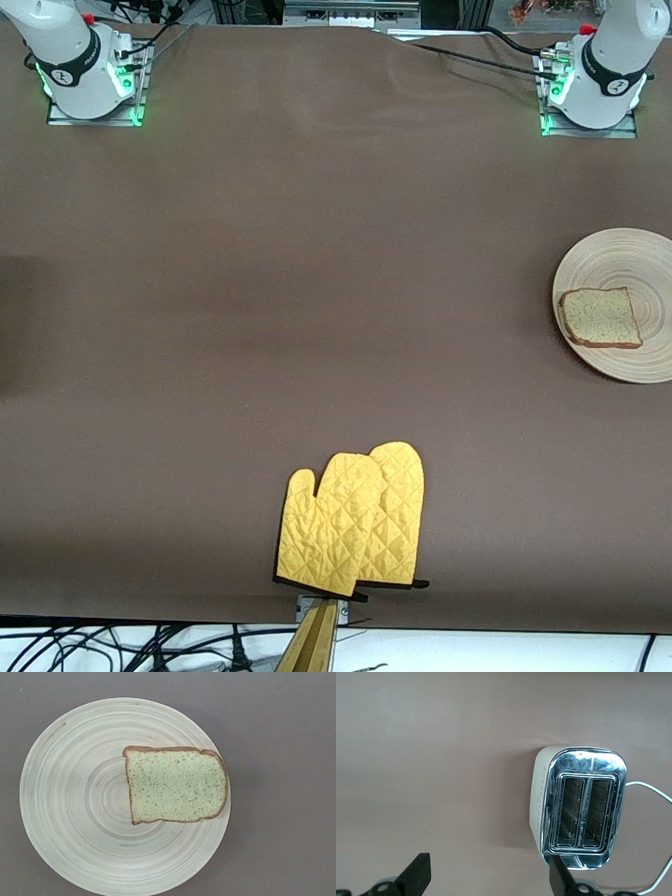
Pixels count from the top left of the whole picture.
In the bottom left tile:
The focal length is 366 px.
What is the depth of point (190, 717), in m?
0.535
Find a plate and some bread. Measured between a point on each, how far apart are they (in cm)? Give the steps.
Plate: pixel (79, 800), depth ≈ 54.4 cm
Bread: pixel (176, 784), depth ≈ 51.6 cm
Offset in the image plane ≈ 14.7 cm
Depth offset = 54.4 - 51.6 = 2.8 cm
Straight-line distance = sqrt(offset in the image plane^2 + depth offset^2) = sqrt(14.7^2 + 2.8^2) = 15.0 cm
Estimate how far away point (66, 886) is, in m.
0.595
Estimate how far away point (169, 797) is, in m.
0.524
